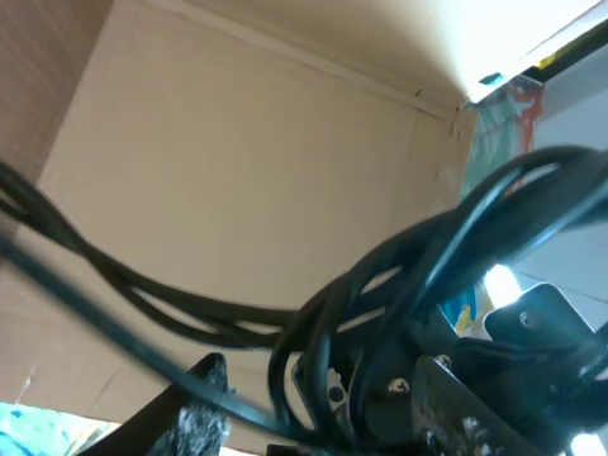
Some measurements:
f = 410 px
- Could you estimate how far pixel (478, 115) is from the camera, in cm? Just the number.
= 92.1
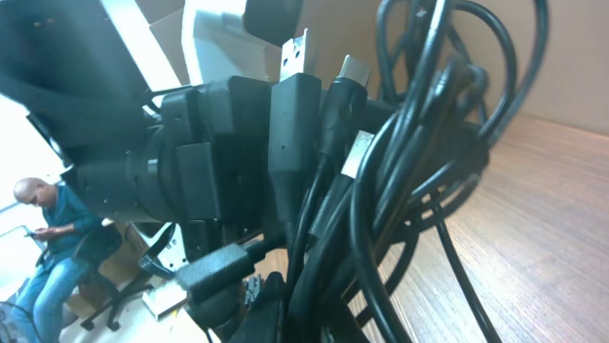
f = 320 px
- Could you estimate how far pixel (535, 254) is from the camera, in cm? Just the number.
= 45.7
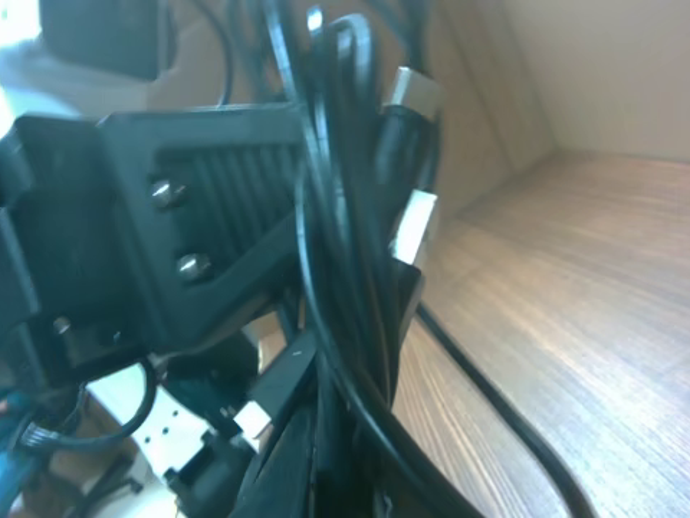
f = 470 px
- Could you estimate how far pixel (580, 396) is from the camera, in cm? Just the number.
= 48.2
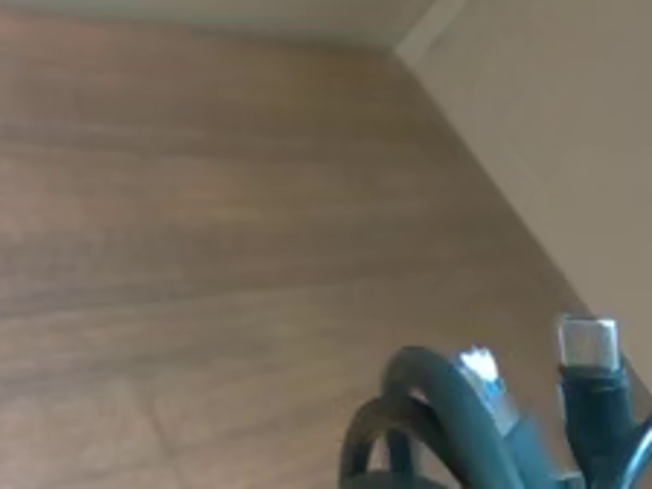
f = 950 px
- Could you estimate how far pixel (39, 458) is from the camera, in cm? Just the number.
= 49.9
